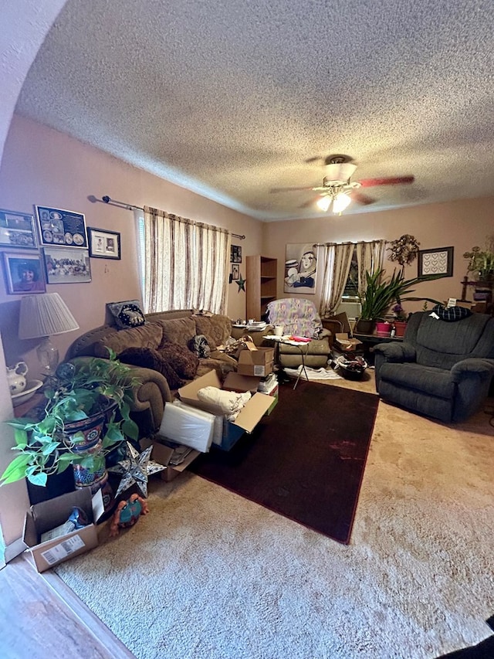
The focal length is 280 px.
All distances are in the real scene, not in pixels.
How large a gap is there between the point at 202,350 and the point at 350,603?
7.79 ft

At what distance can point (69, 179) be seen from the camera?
2.24m

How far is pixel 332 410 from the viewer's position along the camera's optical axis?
2.89 meters

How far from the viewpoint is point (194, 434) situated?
195 centimetres

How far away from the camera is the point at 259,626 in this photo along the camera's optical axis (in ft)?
3.64

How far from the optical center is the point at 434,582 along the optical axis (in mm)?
1270

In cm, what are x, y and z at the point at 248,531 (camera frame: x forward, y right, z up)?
(152, 1, -111)

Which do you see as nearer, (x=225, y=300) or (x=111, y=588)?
(x=111, y=588)

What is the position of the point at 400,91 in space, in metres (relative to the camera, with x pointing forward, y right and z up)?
(1.61, 0.89, 1.38)

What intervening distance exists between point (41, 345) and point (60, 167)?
54.6 inches

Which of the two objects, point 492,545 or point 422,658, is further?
point 492,545

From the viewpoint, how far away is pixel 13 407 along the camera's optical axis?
1.48m

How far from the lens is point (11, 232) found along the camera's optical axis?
1.90 meters

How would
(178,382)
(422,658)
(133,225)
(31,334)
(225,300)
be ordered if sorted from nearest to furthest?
(422,658)
(31,334)
(178,382)
(133,225)
(225,300)

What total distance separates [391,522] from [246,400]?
1.18m

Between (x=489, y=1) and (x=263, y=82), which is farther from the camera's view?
(x=263, y=82)

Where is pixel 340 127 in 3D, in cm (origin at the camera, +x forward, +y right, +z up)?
(199, 67, 145)

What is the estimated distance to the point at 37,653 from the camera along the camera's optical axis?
1035mm

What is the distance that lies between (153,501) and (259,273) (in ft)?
12.4

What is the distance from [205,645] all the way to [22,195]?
2.71 meters

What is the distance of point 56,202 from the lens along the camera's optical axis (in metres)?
2.16

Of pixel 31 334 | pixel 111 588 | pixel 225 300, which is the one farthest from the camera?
pixel 225 300

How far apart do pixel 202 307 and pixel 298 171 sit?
2040 mm
